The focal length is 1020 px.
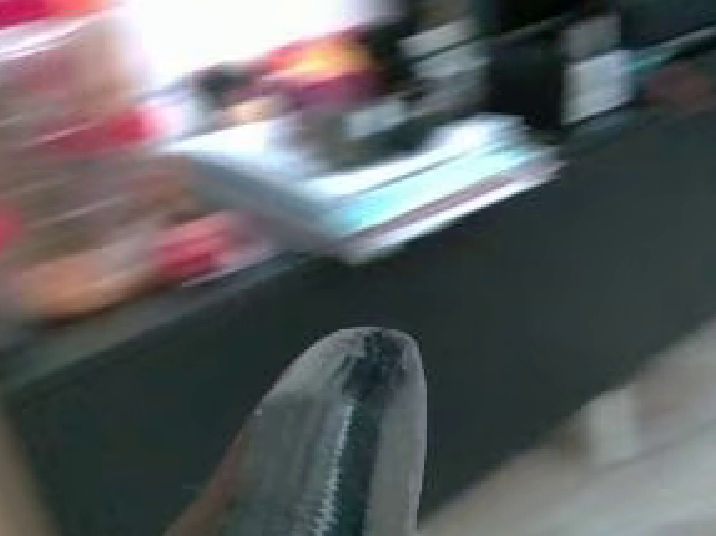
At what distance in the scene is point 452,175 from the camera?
3.013 feet

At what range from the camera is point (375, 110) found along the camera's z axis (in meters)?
0.963

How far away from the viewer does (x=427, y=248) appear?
3.118 feet

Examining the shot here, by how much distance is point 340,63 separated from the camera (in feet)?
3.984

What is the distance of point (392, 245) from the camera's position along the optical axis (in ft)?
2.903

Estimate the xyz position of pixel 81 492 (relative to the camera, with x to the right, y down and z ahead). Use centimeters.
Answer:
(-21.3, 17.6, 83.0)

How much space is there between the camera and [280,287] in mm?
873

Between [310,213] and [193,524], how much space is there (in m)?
0.826

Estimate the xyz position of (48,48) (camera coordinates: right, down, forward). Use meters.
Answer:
(-0.238, -0.172, 0.843)

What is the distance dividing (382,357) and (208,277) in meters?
0.809

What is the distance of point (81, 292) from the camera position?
0.873 meters

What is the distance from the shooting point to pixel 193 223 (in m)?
0.933

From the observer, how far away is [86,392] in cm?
81.4

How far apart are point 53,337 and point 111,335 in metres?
0.050

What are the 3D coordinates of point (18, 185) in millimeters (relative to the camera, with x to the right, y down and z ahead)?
(-266, -65, 859)

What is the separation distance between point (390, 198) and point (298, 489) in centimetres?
81.9
